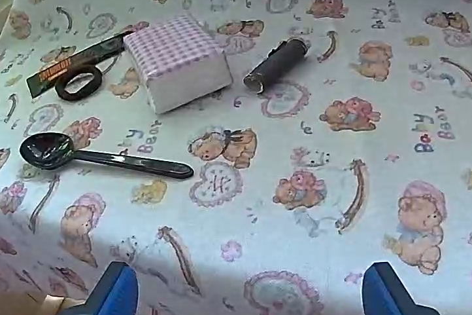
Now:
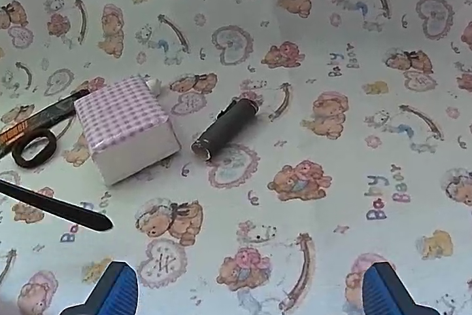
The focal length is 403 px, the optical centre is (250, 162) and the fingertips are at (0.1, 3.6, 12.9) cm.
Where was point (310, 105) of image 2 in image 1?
[357, 51]
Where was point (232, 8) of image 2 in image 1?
out of view
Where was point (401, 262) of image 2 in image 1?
[449, 191]
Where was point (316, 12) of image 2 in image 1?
out of view
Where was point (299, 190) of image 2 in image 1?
[350, 122]
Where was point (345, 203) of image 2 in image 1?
[394, 136]
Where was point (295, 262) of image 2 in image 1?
[350, 185]
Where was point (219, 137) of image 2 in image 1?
[271, 72]
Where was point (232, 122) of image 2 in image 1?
[283, 60]
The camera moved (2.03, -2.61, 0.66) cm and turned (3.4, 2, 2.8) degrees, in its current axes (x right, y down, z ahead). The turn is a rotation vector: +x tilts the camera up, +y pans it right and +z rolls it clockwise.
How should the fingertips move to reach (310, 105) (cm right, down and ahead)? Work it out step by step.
Same point in image 1: (357, 51)
Lens distortion: too large to triangulate
Depth ≈ 26.2 cm
Right of the camera = (x - centre x) * depth / focal length = (310 - 250) * 26.2 / 403 = 3.9 cm
Down from the camera = (y - centre y) * depth / focal length = (105 - 162) * 26.2 / 403 = -3.7 cm
From the fingertips = (right, down, depth) - fingertips = (3.9, -3.7, 26.2) - (0.1, 3.6, 12.9) = (3.8, -7.3, 13.3) cm
Between the fingers? no
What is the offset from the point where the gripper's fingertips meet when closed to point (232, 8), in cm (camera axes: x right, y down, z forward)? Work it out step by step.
Same point in image 1: out of view, so can't triangulate
Depth ≈ 30.0 cm
Right of the camera ≈ -1.5 cm
Down from the camera ≈ -12.1 cm
From the fingertips = (right, down, depth) - fingertips = (-1.5, -12.1, 30.0) - (0.1, 3.6, 12.9) = (-1.6, -15.7, 17.1) cm
Between the fingers? no
